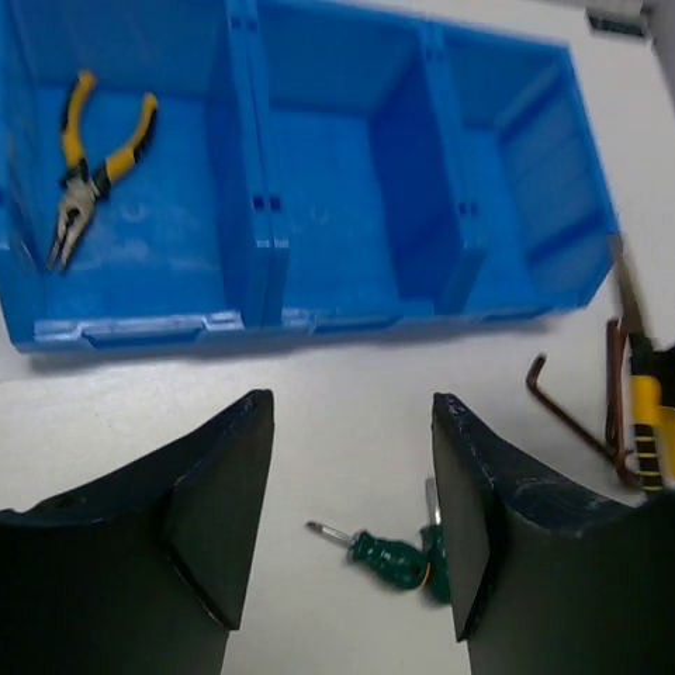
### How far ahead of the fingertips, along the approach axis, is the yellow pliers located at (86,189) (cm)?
Roughly 25.9 cm

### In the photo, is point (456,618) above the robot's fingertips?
No

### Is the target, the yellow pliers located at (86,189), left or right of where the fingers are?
Left

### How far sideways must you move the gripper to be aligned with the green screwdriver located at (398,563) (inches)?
1.0 in right

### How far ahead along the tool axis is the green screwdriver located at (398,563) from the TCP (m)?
Roughly 0.051 m

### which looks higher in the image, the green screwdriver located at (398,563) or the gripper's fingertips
The gripper's fingertips

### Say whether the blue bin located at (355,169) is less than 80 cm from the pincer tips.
Yes

